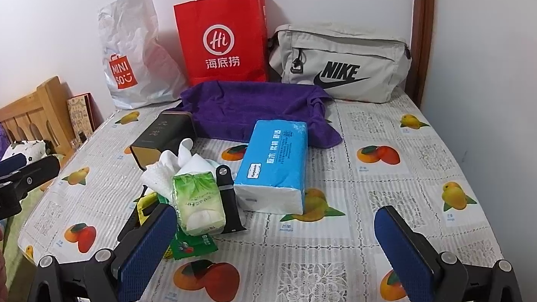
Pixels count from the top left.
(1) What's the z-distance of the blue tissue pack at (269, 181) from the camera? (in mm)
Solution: about 292 millimetres
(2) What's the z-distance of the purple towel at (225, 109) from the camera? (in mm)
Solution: about 564 millimetres
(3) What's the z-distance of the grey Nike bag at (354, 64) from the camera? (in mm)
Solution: about 533 millimetres
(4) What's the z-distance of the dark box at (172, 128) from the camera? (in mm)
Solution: about 400 millimetres
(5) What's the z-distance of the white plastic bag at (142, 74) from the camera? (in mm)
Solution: about 537 millimetres
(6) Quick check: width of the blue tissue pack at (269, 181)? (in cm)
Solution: about 8.7 centimetres
